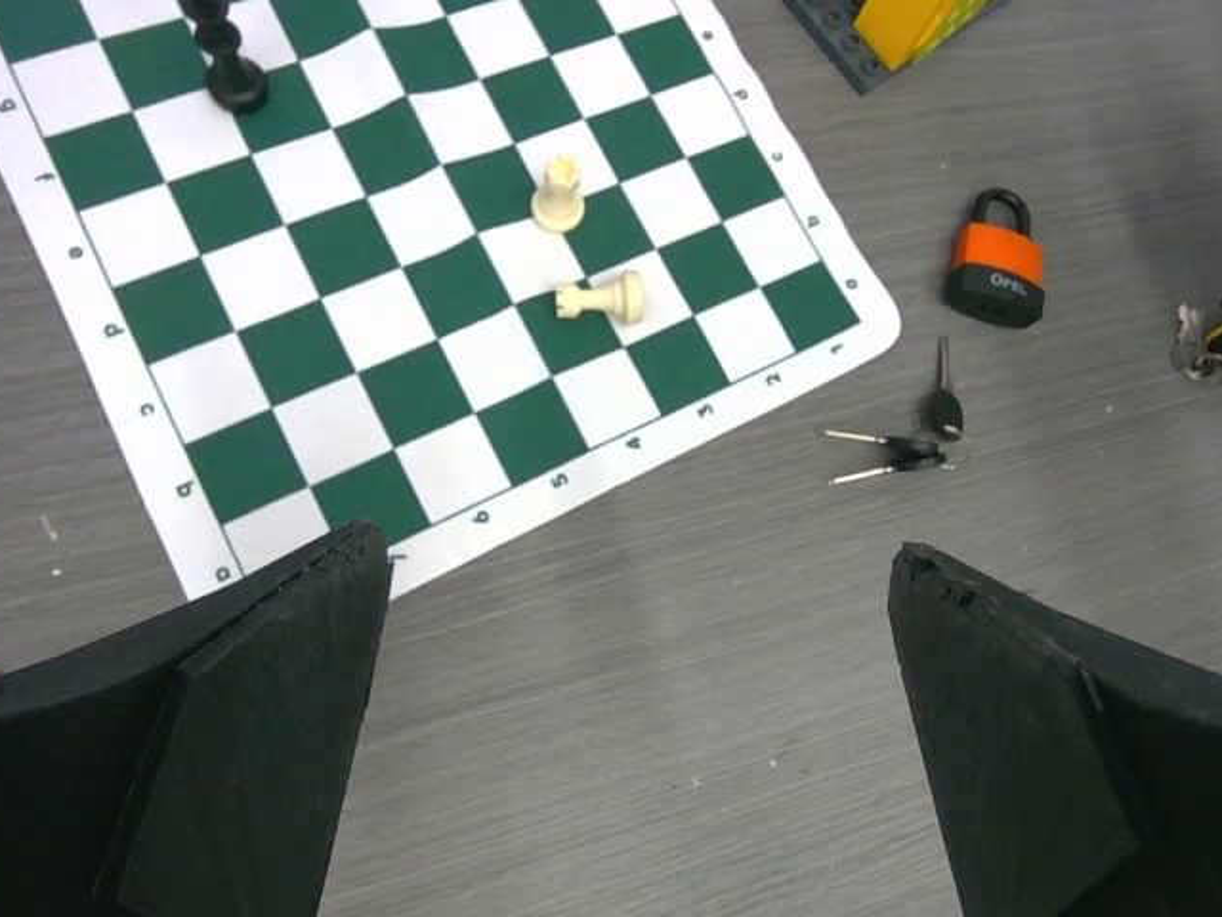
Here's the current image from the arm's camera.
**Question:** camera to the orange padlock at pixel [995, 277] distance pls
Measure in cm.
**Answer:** 39.7 centimeters

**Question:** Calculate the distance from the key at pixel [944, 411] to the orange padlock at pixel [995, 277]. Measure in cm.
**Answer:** 7.0 centimeters

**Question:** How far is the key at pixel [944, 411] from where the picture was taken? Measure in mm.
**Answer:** 393 millimeters

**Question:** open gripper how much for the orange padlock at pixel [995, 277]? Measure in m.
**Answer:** 0.044 meters

